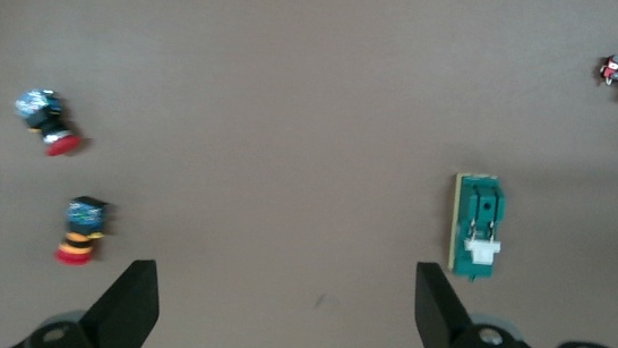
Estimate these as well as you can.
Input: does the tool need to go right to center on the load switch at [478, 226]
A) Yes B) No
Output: A
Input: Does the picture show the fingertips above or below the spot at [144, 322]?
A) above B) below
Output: A
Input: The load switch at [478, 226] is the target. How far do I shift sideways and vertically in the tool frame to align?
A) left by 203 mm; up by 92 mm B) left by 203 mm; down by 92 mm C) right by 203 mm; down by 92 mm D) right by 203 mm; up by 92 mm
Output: C
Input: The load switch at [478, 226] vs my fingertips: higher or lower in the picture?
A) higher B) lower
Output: A
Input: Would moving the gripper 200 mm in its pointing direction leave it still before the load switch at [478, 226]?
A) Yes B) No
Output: A
